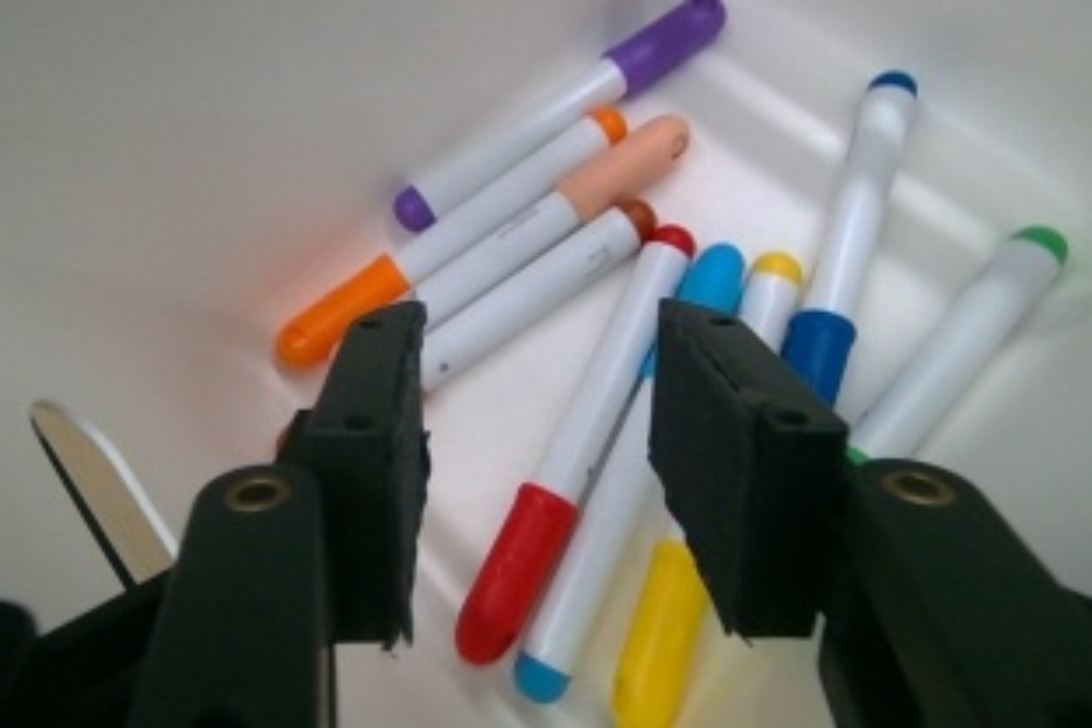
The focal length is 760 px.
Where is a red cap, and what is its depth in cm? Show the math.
Position in the image: (540, 523)
Edges: (472, 662), (553, 495)
Apparent size = √((553 - 472)² + (662 - 495)²) = 186 px
True size ≈ 4.7 cm
Depth = focal length × true size / apparent size = 760 × 4.7 / 186 = 19.2 cm
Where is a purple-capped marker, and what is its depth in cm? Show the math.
Position in the image: (670, 40)
Edges: (395, 216), (723, 7)
Apparent size = √((723 - 395)² + (216 - 7)²) = 389 px
True size ≈ 13.0 cm
Depth = focal length × true size / apparent size = 760 × 13.0 / 389 = 25.4 cm
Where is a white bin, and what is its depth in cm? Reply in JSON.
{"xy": [103, 152], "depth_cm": 17.0}
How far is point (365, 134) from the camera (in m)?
0.22
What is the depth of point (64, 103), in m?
0.16
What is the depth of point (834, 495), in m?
0.07
